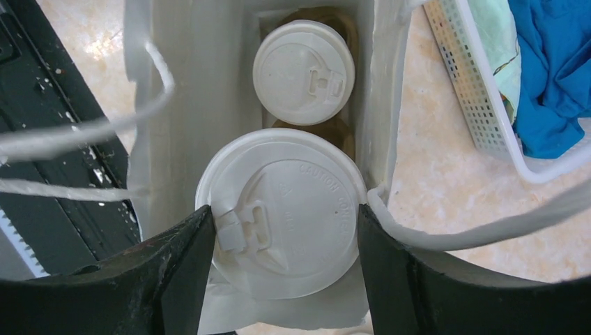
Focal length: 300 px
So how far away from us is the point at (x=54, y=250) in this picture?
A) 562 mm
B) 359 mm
B) 359 mm
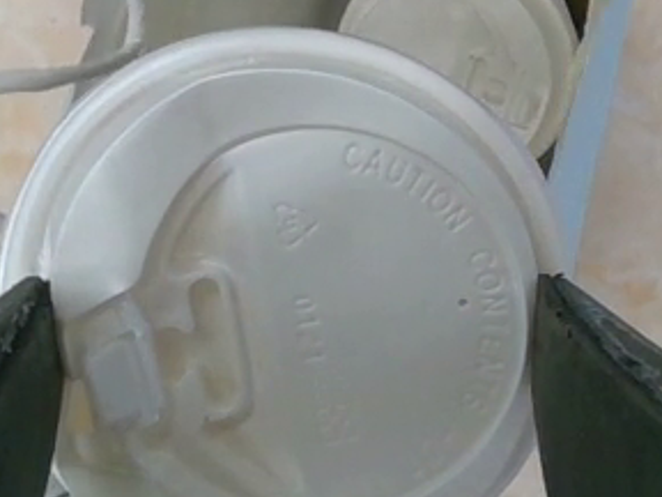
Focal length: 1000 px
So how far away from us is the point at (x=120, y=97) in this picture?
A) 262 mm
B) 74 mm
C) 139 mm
C) 139 mm
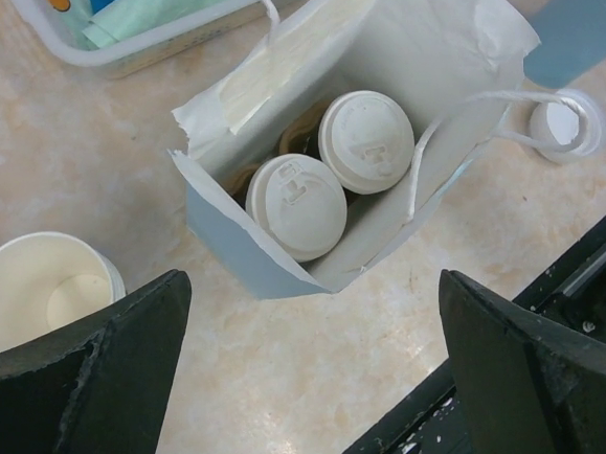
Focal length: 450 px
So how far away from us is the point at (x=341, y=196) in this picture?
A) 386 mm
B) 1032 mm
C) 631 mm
A) 386 mm
